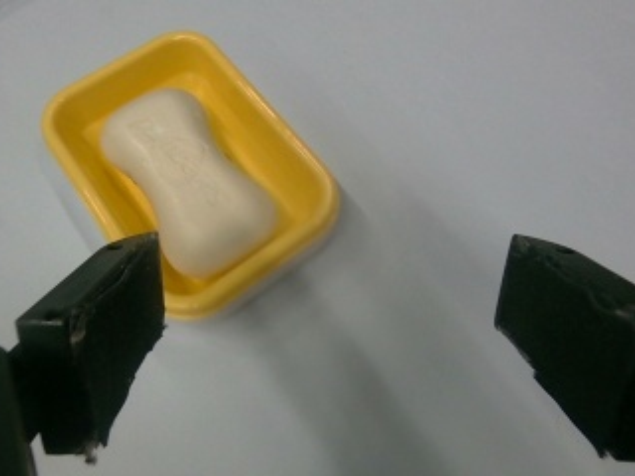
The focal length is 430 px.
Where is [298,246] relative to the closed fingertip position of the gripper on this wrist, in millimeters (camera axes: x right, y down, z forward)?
(-9, -3, 65)

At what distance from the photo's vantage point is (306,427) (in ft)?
0.61

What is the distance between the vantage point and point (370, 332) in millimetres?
201

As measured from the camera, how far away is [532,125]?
0.25 meters

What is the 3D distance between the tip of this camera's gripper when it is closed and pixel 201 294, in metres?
0.07

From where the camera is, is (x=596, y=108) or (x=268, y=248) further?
(x=596, y=108)

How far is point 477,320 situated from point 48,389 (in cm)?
18.5

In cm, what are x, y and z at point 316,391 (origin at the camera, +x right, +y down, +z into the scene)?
(-0.1, 6.8, 19.0)

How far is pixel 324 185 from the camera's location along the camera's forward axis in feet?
0.61

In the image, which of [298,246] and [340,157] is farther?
[340,157]

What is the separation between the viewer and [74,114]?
0.20m

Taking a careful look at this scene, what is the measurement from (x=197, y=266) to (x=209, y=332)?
0.04 metres

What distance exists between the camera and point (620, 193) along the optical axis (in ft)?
0.78

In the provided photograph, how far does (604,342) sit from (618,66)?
0.877ft

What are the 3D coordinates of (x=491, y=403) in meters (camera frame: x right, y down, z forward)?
(0.075, 0.073, 0.194)

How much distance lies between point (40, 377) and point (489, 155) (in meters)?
0.23

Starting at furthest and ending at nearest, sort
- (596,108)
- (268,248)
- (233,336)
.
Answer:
1. (596,108)
2. (233,336)
3. (268,248)

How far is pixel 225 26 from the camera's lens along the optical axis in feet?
0.86

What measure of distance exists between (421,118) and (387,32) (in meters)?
0.07

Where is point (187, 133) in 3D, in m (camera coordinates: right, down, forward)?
(-0.057, -0.045, 0.184)

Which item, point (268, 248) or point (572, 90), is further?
point (572, 90)

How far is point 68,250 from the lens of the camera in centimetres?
20.5

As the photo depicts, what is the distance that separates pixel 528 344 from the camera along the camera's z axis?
86mm

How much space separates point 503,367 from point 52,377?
18.9 centimetres

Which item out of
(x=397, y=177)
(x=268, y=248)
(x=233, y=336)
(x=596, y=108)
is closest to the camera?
(x=268, y=248)

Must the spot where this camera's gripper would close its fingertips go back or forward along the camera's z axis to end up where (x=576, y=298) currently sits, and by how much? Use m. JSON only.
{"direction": "back", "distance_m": 0.038}

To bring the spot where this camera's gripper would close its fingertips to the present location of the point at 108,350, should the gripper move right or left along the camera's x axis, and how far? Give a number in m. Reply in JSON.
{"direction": "left", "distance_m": 0.035}
